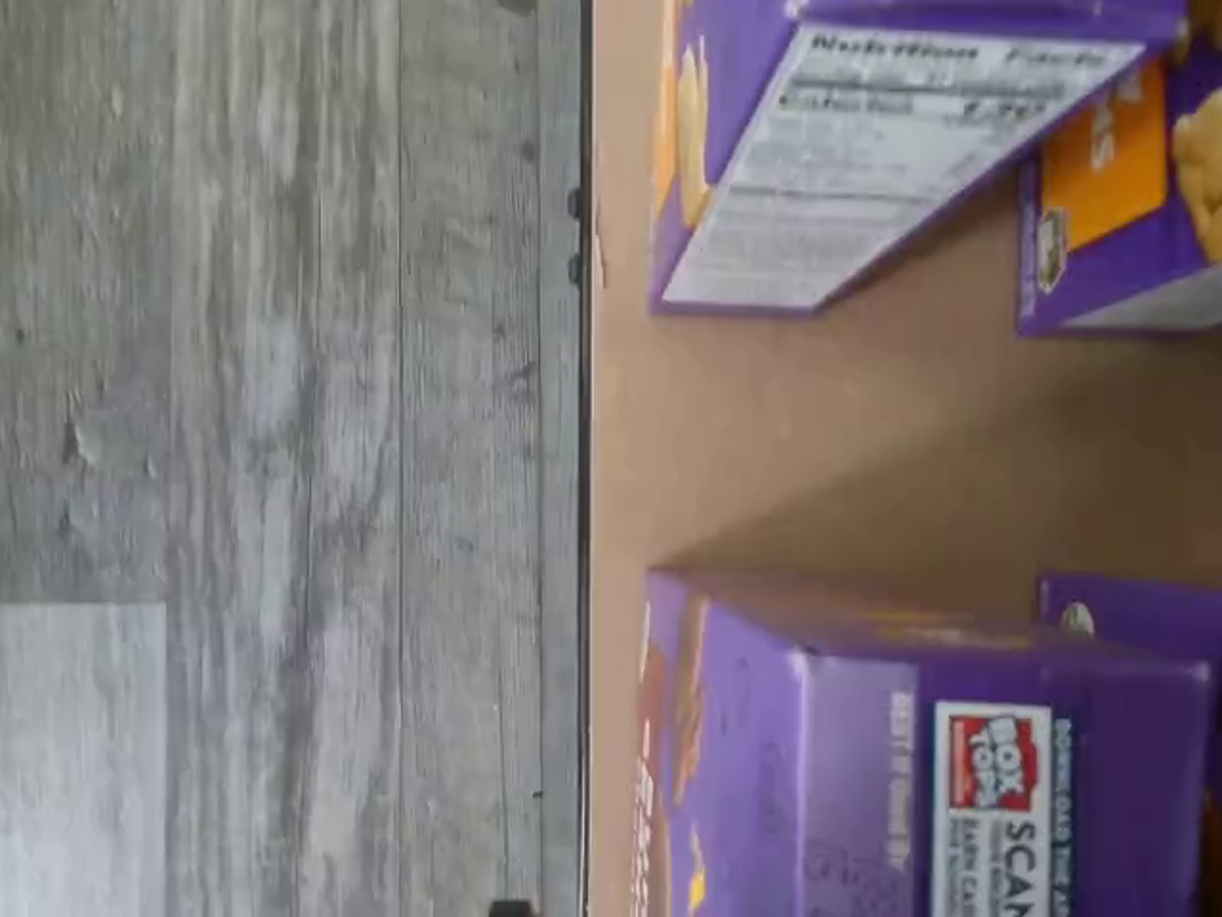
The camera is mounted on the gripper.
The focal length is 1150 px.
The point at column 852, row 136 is 15.9 cm above the table.
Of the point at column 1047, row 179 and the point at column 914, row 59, the point at column 914, row 59 is higher.
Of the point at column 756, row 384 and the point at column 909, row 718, the point at column 909, row 718 is higher.
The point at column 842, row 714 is 20.1 cm above the table.
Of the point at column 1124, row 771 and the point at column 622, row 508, the point at column 1124, row 771 is higher.
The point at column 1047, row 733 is 20.0 cm above the table.
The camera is 32.6 cm above the table.
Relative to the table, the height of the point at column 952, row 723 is 20.1 cm.
